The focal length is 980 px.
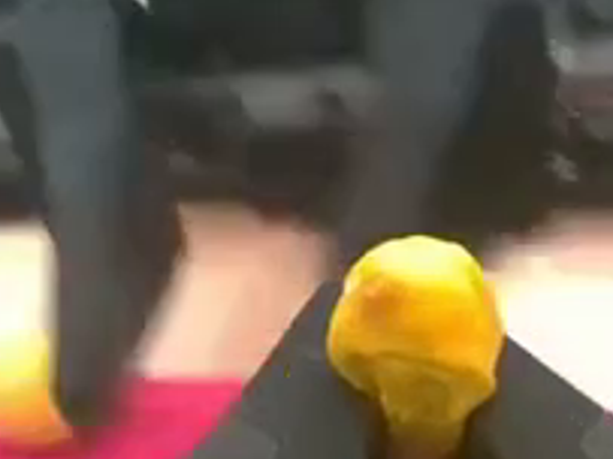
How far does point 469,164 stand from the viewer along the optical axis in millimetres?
188

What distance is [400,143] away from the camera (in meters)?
0.183

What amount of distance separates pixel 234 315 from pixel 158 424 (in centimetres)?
7.6

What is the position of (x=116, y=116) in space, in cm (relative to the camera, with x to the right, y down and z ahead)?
(-3.7, -2.2, 19.0)

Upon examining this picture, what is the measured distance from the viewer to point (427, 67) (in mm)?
188

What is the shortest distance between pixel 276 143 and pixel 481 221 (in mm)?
48

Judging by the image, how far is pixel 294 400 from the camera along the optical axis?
3.11 inches

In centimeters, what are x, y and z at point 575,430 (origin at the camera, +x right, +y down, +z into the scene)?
(2.0, 1.5, 7.4)

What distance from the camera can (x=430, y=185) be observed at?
177 millimetres

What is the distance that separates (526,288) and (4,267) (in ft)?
0.841

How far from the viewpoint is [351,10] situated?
20.8 cm

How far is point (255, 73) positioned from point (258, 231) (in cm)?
28.7

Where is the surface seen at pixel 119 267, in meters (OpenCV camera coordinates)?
(-0.032, 0.006, 0.168)

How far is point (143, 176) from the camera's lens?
186 millimetres

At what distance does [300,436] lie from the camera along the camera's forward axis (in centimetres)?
7.3

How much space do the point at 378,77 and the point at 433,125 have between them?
0.063 feet

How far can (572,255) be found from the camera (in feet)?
1.494

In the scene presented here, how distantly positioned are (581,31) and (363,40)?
45 millimetres
